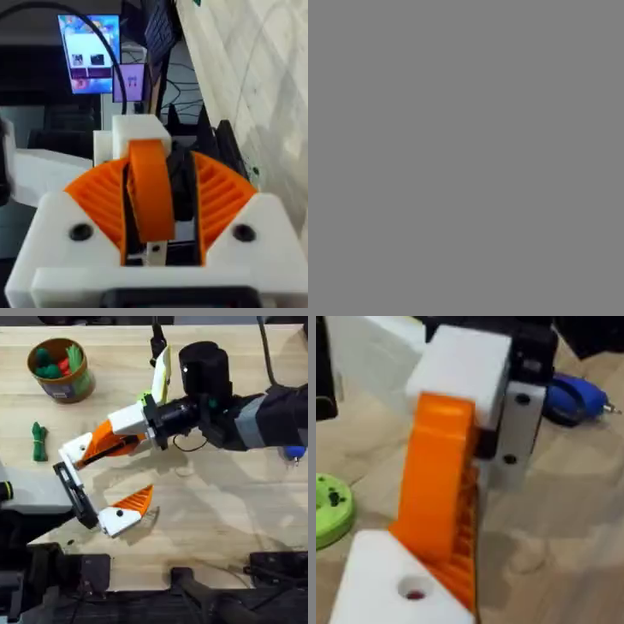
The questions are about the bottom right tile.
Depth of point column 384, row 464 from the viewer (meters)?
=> ~0.480 m.
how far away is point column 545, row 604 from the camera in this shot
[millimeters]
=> ~344 mm.
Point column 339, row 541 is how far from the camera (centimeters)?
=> ~38.4 cm.
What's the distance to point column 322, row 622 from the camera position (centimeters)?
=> ~31.9 cm.
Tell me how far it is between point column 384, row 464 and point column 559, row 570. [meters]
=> ~0.221 m.
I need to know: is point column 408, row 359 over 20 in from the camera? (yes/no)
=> No.
